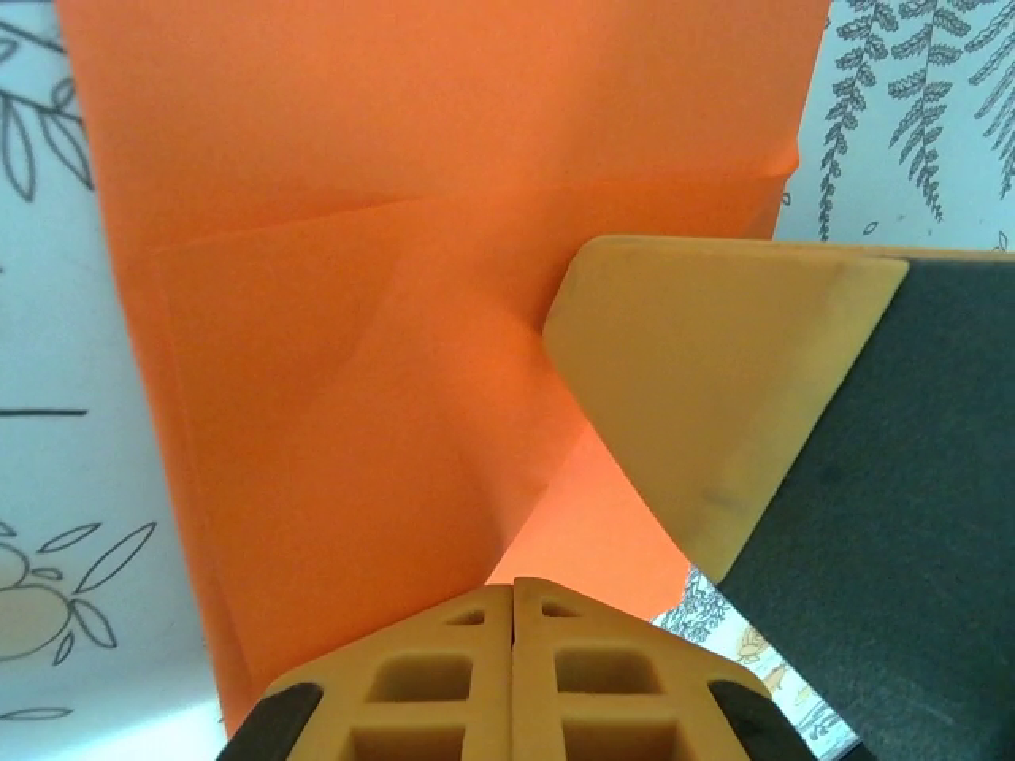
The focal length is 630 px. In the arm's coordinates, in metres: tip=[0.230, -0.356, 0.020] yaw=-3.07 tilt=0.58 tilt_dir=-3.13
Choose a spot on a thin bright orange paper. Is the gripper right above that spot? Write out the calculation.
Thin bright orange paper: at (354, 191)
Where the gripper would land: (484, 578)
Offset right in the picture ≈ -0.013 m
Offset up in the picture ≈ 0.062 m
Picture right, in the arm's axes = (cos(yaw), sin(yaw)) = (cos(-3.07), sin(-3.07)) = (-0.997, -0.072)
Picture up, in the arm's axes = (-sin(yaw), cos(yaw)) = (0.072, -0.997)
Move = offset right × picture right + offset up × picture up = -0.013 × (-0.997, -0.072) + 0.062 × (0.072, -0.997) = (0.017, -0.061) m
Goal = tip + move = (0.230, -0.356) + (0.017, -0.061) = (0.247, -0.417) m
Distance to move = √(0.017² + (-0.061)²) = 0.063 m
Lined up (within 0.02 m)? 0.063 ≥ 0.02, so no
